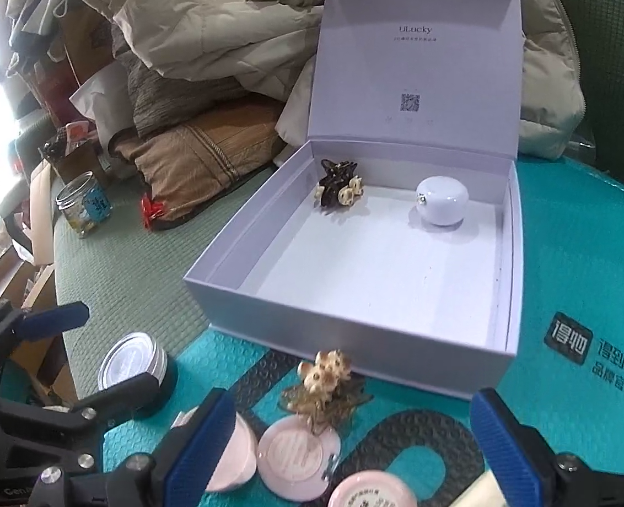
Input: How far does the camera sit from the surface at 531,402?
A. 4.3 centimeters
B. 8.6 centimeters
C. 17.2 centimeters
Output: C
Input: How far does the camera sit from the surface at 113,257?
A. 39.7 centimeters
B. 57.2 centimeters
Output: A
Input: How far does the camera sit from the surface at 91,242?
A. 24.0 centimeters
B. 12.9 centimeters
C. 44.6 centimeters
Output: C
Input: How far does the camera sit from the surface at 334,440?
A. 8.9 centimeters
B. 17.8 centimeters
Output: B
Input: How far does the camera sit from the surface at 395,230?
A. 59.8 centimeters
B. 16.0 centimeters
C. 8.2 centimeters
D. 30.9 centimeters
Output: D
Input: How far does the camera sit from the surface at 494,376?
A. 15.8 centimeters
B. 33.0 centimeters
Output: A
